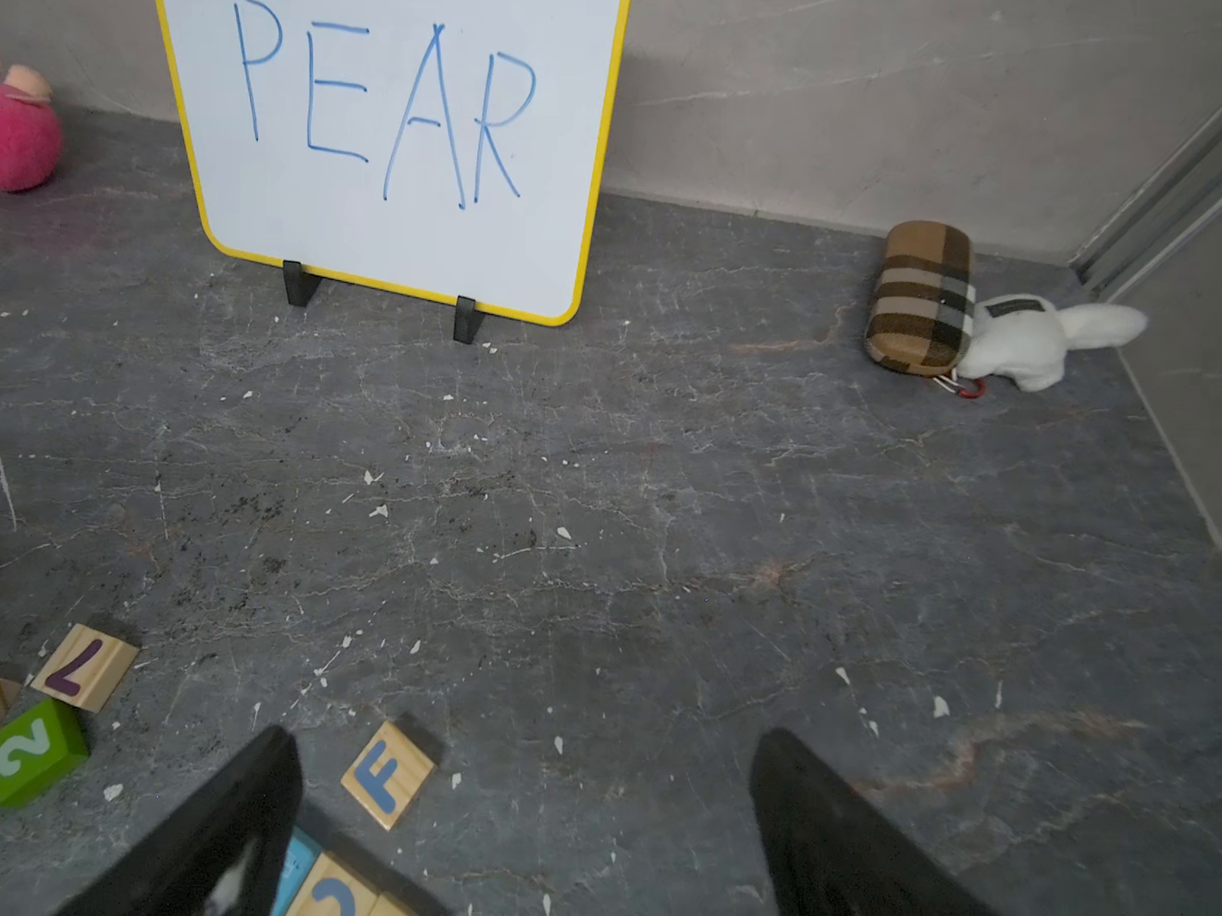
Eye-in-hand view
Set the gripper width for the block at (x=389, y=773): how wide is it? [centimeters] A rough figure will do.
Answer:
About 3 centimeters
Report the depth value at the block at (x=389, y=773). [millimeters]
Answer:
About 231 millimeters
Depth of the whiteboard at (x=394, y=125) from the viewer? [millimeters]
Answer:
About 333 millimeters
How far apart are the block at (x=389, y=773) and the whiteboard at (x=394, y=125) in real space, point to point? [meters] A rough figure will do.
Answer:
About 0.35 meters
